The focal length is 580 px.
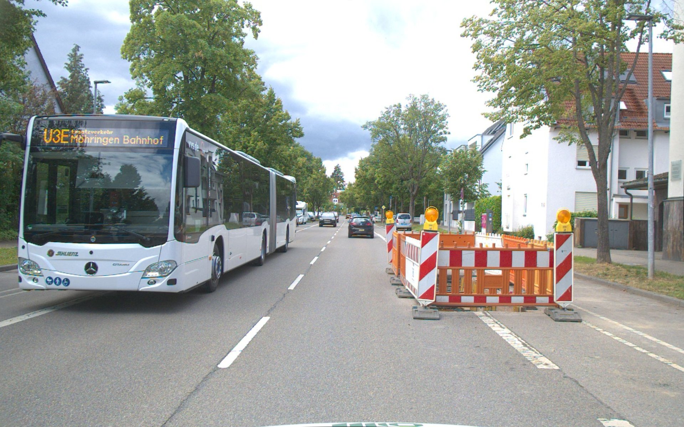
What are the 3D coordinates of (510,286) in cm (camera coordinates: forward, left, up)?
(1291, -366, -164)

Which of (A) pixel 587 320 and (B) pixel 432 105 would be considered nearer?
(A) pixel 587 320

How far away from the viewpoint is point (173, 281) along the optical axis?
9297 mm

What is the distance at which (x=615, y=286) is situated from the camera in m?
13.2

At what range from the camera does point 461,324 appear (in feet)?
27.7

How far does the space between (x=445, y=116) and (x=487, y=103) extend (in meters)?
52.8

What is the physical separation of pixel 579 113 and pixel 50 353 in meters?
17.2

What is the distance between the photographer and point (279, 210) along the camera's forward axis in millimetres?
20169

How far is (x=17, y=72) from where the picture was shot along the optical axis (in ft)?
42.8

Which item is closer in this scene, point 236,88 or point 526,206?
point 236,88

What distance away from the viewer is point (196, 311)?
9.09 meters

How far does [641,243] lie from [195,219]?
2486cm

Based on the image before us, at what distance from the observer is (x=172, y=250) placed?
30.2 feet

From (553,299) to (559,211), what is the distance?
27039mm

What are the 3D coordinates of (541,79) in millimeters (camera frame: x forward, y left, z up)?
(14923, -5039, 3221)

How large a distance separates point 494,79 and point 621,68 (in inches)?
132

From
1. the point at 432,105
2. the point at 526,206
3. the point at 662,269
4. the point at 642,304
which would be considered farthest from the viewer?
the point at 432,105

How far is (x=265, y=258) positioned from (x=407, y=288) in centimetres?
704

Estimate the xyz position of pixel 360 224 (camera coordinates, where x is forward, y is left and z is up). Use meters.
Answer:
(37.71, -0.85, -0.89)

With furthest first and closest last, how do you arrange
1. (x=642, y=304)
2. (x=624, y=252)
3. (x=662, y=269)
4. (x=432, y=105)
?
(x=432, y=105), (x=624, y=252), (x=662, y=269), (x=642, y=304)

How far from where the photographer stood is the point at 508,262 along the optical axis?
920 cm

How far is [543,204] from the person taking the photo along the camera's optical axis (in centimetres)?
3540

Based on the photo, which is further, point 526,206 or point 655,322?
point 526,206
